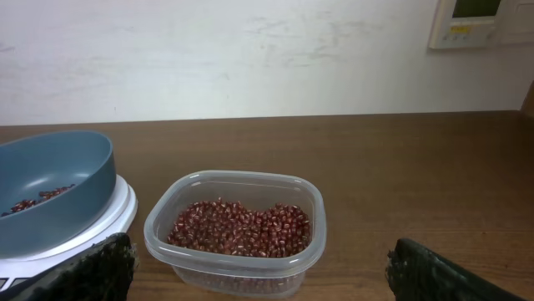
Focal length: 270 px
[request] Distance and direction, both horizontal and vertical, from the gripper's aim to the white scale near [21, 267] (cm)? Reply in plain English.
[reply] The offset is 24.1 cm left and 14.5 cm down.
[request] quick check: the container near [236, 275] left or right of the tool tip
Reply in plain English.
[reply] Looks like left.
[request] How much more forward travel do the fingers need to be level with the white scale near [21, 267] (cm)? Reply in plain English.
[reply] That'd be 11.9 cm.
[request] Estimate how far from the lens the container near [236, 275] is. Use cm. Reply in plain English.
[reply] It's 20.1 cm away.
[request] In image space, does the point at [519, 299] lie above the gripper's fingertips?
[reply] No.
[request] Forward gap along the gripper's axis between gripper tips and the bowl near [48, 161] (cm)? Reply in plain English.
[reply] The bowl near [48, 161]: 23.7 cm.
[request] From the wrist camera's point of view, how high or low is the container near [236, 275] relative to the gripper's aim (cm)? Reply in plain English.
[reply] Target offset 9.8 cm down.
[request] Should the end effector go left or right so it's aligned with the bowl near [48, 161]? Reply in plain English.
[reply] Should be left.
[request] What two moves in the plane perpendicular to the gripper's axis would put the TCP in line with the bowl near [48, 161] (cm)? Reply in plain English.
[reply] In gripper coordinates, pointing the fingers straight at the bowl near [48, 161] calls for a shift of 28.3 cm left and 8.8 cm down.
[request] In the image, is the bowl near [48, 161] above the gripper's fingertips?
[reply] Yes.
